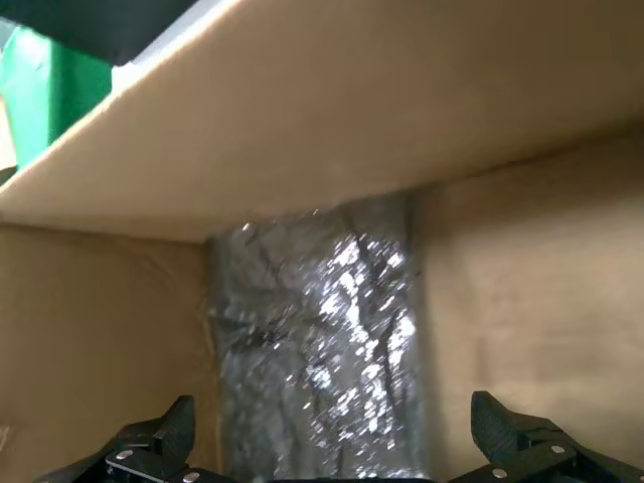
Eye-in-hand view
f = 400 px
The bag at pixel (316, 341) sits 10.0 in from the camera.
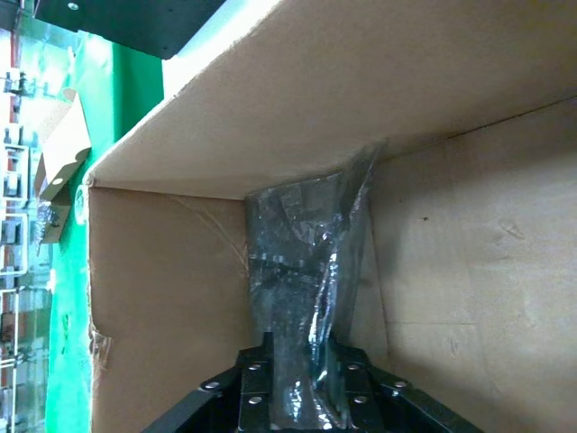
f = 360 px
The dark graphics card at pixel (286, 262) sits 11.4 in from the camera.
